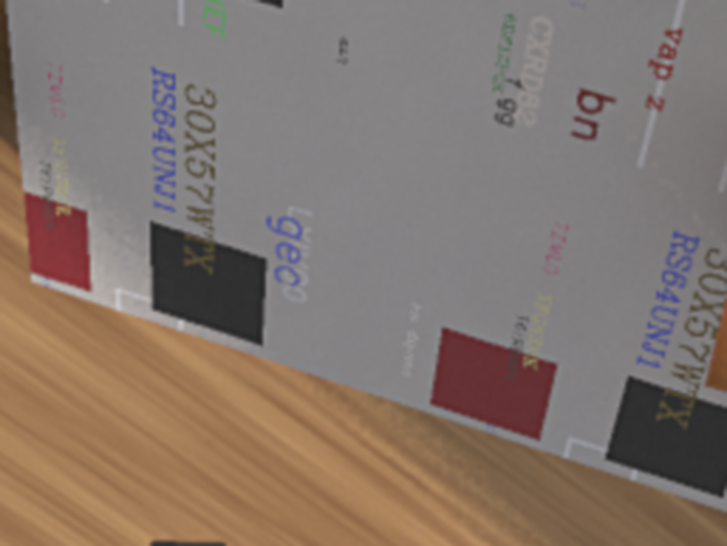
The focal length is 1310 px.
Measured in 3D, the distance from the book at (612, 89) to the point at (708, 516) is 9.9 centimetres.
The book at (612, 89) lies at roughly 18.6 centimetres from the camera.
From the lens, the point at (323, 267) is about 22.4 centimetres away.
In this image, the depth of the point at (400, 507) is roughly 27.6 centimetres.
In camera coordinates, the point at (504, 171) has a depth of 20.0 centimetres.
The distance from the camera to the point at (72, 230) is 24.2 centimetres.
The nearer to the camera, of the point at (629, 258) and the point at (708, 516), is the point at (629, 258).
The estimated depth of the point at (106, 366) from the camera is 28.7 centimetres.
